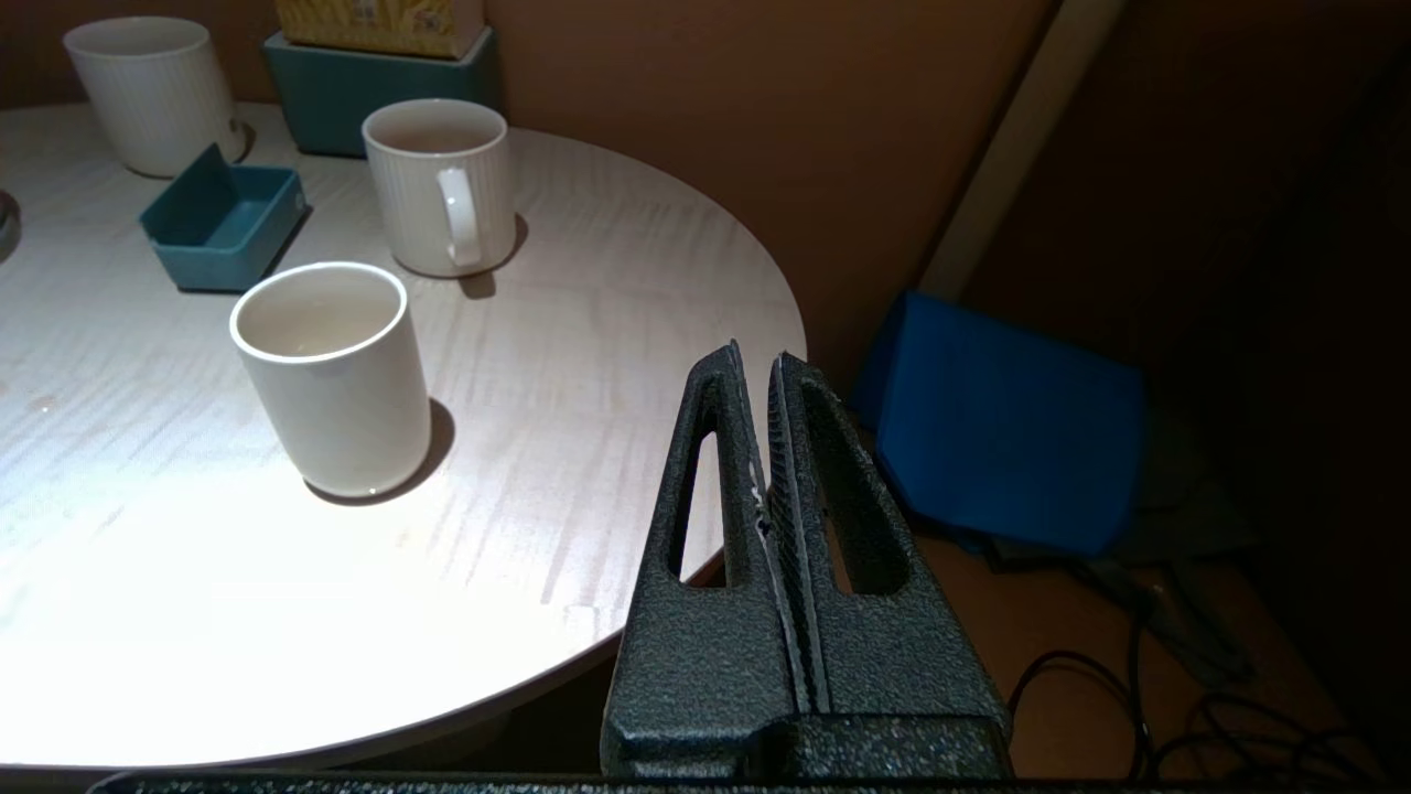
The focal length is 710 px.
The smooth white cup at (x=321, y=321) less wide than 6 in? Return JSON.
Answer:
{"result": true}
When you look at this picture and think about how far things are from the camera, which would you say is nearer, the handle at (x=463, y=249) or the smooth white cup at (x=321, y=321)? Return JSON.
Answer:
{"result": "smooth white cup"}
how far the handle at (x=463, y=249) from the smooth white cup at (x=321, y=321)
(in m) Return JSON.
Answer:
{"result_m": 0.141}
